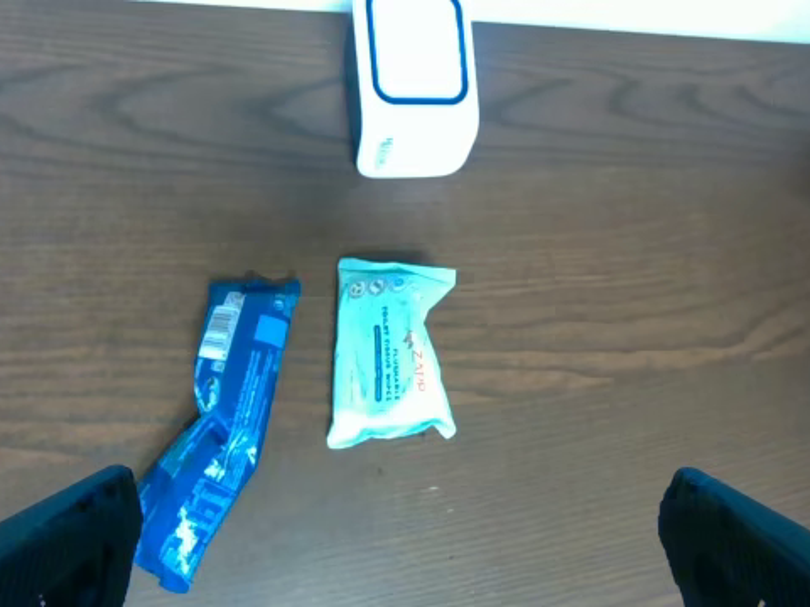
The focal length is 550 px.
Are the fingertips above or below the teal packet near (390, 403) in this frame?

below

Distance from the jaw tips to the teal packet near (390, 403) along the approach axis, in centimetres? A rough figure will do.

21 centimetres

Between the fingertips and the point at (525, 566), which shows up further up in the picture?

the fingertips

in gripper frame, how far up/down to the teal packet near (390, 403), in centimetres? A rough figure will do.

down 13 centimetres

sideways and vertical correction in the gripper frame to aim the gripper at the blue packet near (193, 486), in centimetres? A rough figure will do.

left 11 centimetres; down 15 centimetres

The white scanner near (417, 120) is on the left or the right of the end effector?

right

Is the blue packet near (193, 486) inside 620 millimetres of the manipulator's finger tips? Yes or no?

yes

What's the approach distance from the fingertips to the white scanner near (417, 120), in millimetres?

333 millimetres

